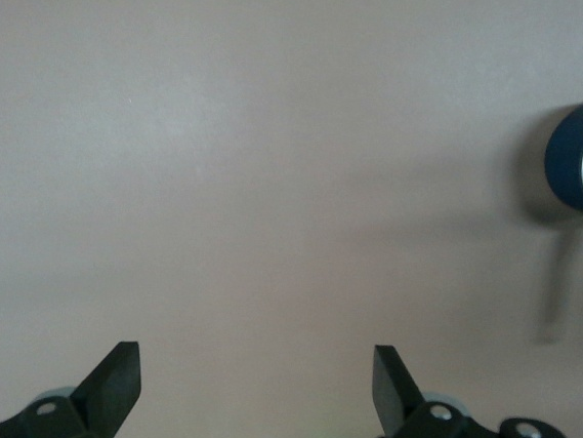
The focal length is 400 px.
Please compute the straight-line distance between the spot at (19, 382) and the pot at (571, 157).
35.5 inches
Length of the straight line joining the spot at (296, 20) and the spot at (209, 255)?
14.2 inches
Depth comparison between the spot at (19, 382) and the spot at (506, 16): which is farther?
the spot at (19, 382)
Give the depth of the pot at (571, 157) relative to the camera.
19.8 inches
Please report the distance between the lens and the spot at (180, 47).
21.6 inches
